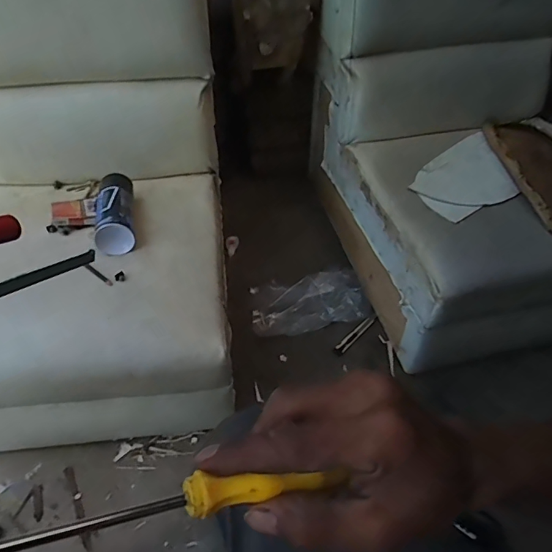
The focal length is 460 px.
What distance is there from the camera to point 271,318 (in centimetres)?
107.5

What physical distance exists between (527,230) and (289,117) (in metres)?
0.626

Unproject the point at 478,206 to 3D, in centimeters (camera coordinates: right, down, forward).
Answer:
(40.3, -13.8, 91.8)

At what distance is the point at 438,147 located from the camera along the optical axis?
1194 millimetres

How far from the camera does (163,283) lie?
0.756 m

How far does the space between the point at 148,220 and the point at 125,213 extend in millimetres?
69

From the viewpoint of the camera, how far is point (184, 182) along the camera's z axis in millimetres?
932

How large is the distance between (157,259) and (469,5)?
85.9 cm

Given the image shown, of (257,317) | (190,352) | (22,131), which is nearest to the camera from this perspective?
(190,352)

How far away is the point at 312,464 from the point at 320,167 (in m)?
1.098

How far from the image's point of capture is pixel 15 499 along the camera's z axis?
2.635ft

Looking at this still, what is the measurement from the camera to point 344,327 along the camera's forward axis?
40.89 inches

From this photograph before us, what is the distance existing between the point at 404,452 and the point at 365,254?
2.871 feet

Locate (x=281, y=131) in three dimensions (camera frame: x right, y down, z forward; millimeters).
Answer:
(15, -374, 1196)

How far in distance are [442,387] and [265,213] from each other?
701 millimetres

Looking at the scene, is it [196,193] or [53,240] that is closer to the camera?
[53,240]

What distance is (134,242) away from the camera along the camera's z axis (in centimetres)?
78.4

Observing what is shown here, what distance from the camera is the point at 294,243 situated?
53.58 inches

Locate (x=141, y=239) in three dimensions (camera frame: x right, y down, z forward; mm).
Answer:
(-238, -65, 817)

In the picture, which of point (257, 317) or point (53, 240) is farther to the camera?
point (257, 317)

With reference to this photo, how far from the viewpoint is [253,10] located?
3.133ft

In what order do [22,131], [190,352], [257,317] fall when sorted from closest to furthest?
[190,352], [22,131], [257,317]

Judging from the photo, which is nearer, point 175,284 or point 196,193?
point 175,284
